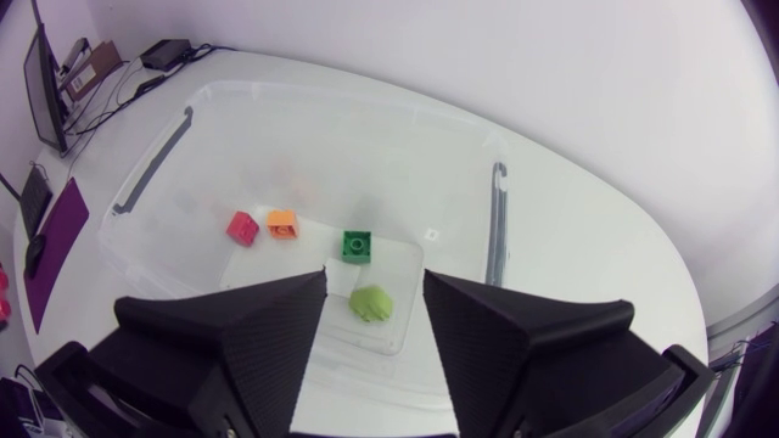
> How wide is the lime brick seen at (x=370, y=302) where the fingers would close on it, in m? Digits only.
0.05
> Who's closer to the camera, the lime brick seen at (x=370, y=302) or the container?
container
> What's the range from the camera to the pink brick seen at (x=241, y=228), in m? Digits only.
0.29
